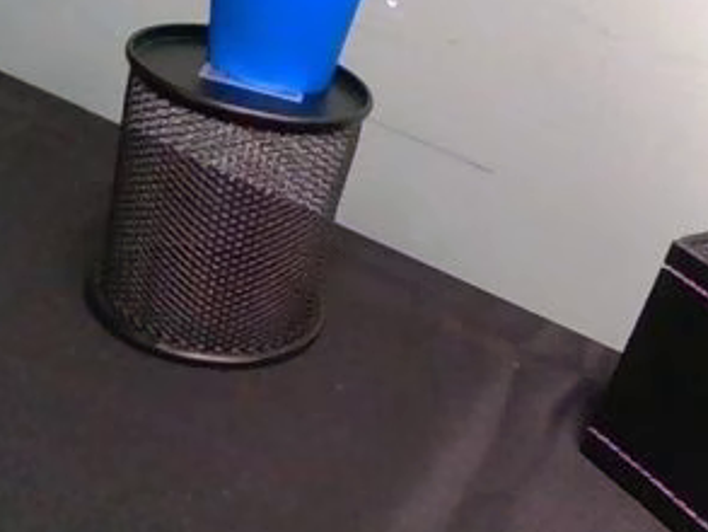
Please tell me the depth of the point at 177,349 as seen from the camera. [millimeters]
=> ~350 millimeters
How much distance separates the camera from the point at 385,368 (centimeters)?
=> ~37.8 centimeters
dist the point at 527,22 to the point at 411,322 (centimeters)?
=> ~32.8 centimeters
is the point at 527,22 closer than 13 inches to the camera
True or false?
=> False
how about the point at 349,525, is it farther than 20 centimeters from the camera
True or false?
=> True
